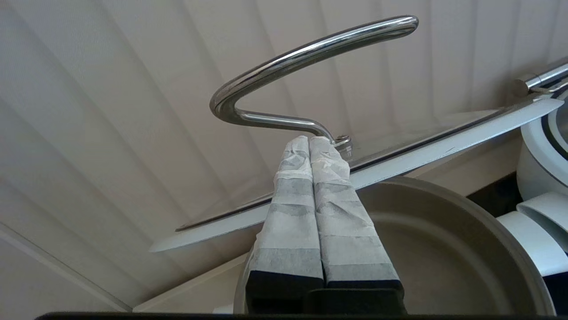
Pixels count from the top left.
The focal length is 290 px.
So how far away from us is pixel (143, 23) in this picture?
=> 30.7 cm
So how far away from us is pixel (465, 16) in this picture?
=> 40.9 cm
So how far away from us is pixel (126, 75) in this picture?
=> 33.0 cm
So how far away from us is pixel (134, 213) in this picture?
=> 43.6 cm
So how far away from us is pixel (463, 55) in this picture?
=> 44.6 cm
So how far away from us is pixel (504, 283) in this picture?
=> 31.4 cm
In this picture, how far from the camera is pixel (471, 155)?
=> 51.5 cm
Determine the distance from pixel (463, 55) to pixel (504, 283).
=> 32.8 cm
